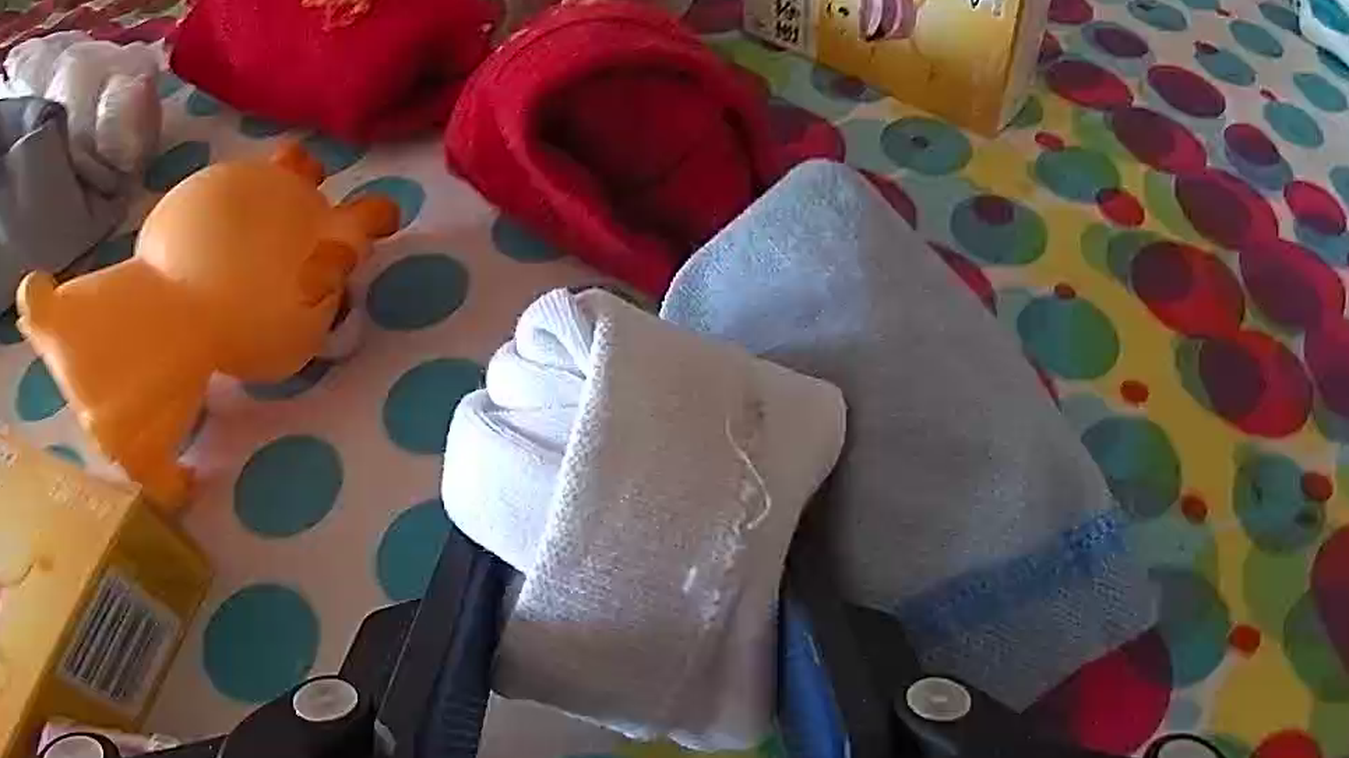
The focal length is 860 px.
the rolled white sock near (650, 489) how wide
=> 0.040 metres
Please give distance of the blue sock near (929, 391) from the rolled white sock near (650, 489).
=> 0.047 metres
Which is farther away in this picture, the blue sock near (929, 391) or the rolled white sock near (650, 489)?
=> The blue sock
